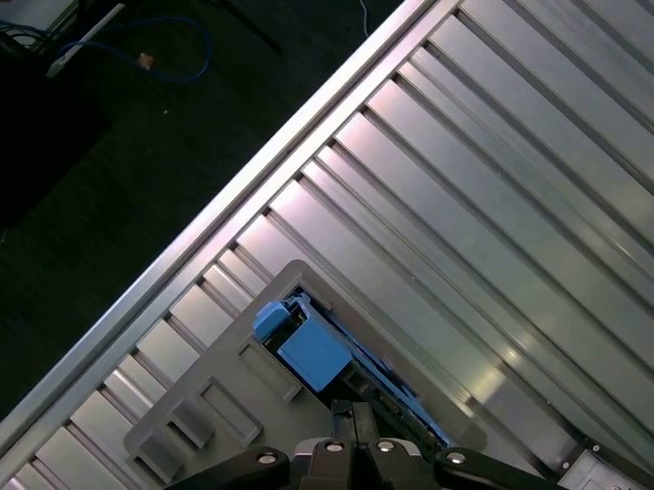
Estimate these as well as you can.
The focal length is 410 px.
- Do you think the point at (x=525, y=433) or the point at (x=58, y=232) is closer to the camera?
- the point at (x=525, y=433)
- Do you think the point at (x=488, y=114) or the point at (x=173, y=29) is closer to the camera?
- the point at (x=488, y=114)
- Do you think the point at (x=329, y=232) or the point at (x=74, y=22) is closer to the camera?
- the point at (x=329, y=232)
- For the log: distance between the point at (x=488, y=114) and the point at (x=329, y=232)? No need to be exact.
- about 17 centimeters
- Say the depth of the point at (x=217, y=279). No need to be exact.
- about 33 centimeters
